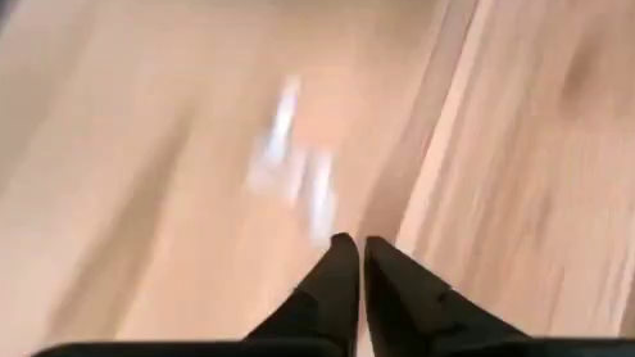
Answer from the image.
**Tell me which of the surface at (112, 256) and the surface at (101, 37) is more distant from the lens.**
The surface at (101, 37) is further away.

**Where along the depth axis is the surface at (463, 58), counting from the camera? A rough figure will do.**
The surface at (463, 58) sits about 7 inches away.

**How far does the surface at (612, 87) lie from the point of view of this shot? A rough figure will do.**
I'd say 7 inches.

